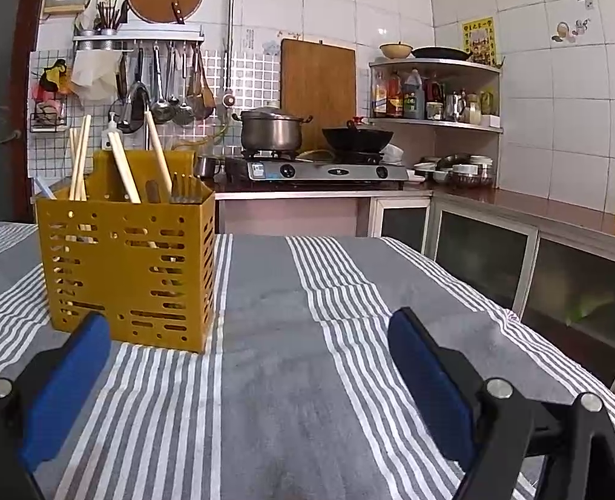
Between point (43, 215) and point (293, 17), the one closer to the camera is point (43, 215).
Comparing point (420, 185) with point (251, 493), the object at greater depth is point (420, 185).
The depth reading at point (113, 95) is 136.3 centimetres.
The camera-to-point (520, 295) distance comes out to 117.4 centimetres.
